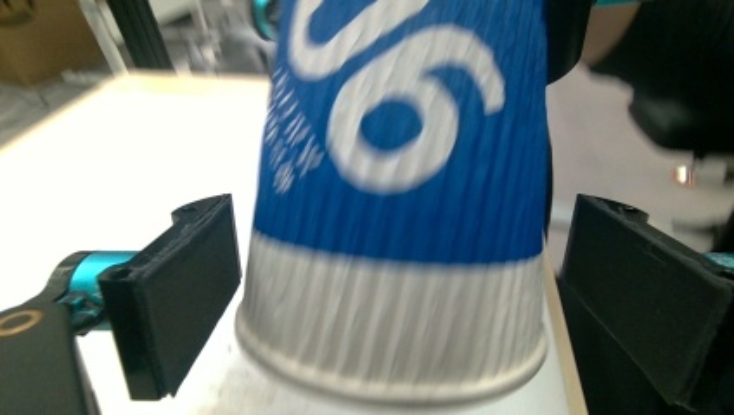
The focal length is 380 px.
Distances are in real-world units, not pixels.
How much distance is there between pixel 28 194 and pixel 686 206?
68.69 inches

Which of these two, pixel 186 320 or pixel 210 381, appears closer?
pixel 186 320

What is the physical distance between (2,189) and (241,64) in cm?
161.3

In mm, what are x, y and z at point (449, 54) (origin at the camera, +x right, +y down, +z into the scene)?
(13, -25, 61)

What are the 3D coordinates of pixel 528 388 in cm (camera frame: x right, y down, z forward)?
(9.2, 10.3, 21.2)

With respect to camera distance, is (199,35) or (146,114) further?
(199,35)

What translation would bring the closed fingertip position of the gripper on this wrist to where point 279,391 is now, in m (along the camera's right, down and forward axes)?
(-0.060, 0.098, 0.100)

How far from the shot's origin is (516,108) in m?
0.073

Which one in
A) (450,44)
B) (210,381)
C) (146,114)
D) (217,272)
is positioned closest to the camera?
(450,44)

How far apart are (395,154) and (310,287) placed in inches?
1.30

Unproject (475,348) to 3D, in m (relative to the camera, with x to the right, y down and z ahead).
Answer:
(0.022, 0.028, 0.075)

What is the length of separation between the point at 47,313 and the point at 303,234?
0.143 ft

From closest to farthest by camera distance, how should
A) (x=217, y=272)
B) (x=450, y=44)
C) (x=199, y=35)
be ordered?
(x=450, y=44)
(x=217, y=272)
(x=199, y=35)

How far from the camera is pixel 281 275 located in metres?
0.079

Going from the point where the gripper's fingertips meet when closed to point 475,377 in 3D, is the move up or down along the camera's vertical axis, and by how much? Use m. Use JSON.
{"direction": "down", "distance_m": 0.027}

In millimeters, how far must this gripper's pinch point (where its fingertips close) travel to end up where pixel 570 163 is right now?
1633

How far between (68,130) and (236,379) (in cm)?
39.8

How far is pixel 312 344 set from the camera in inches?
3.00

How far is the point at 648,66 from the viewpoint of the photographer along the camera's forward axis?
0.248 metres

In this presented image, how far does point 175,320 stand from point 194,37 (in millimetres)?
2692

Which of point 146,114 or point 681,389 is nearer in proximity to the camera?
point 681,389

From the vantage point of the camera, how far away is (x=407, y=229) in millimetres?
72

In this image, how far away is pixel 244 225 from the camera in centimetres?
31.3

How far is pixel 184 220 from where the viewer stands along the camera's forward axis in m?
0.084

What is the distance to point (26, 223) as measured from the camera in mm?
319

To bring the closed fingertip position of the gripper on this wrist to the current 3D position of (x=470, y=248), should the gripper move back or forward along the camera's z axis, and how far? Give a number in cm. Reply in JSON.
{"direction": "back", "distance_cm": 4.0}

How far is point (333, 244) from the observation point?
2.94 inches
